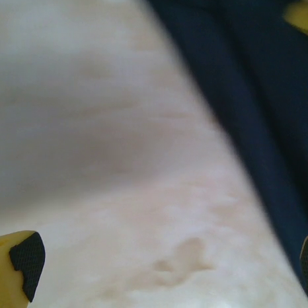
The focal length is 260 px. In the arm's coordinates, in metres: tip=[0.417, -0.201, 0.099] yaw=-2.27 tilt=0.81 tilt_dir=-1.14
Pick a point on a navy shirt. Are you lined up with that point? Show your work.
Navy shirt: at (280, 123)
Spot straight below the gripper: (119, 234)
Offset right in the image ≈ 0.137 m
Offset up in the image ≈ 0.094 m
Image right, in the arm's axes = (cos(yaw), sin(yaw)) = (cos(-2.27), sin(-2.27)) = (-0.644, -0.765)
Image up, in the arm's axes = (-sin(yaw), cos(yaw)) = (0.765, -0.644)
Move = offset right × image right + offset up × image up = 0.137 × (-0.644, -0.765) + 0.094 × (0.765, -0.644) = (-0.016, -0.165) m
Target = tip + move = (0.417, -0.201) + (-0.016, -0.165) = (0.401, -0.366) m
Distance to move = √((-0.016)² + (-0.165)²) = 0.166 m
Lined up (within 0.02 m)? 0.166 ≥ 0.02, so no
